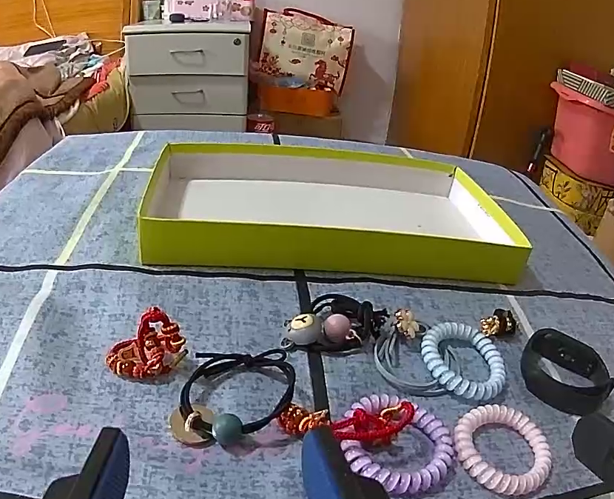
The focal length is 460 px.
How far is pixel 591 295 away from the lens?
33.2cm

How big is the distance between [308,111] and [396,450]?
1.63 meters

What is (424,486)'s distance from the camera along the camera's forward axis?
0.17 metres

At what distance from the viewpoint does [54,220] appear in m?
0.31

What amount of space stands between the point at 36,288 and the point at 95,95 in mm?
1145

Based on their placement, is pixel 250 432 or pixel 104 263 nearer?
pixel 250 432

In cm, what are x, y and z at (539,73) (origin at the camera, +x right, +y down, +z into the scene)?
(64.7, -48.9, 105.9)

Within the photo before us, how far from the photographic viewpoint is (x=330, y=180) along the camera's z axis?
41.8 centimetres

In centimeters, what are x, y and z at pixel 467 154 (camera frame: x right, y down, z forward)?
(45.6, -27.4, 121.2)

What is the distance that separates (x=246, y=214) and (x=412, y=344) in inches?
6.52

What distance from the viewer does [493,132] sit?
115.5 centimetres

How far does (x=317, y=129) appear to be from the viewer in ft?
5.68

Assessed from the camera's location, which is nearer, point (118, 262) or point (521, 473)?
point (521, 473)

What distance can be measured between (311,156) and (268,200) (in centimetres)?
6.6

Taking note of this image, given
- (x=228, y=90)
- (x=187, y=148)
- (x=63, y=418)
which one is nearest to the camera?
(x=63, y=418)

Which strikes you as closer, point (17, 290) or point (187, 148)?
point (17, 290)

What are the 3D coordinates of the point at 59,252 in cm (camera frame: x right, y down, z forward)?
(-16.5, -0.2, 27.5)

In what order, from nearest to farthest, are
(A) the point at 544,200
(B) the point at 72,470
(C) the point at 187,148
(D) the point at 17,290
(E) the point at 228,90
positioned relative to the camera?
(B) the point at 72,470, (D) the point at 17,290, (C) the point at 187,148, (A) the point at 544,200, (E) the point at 228,90

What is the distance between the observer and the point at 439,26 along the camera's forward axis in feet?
4.36

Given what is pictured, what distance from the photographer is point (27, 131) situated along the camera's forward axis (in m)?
0.72

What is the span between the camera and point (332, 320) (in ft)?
0.78

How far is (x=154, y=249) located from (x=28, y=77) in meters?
1.23

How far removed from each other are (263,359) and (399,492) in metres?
0.09
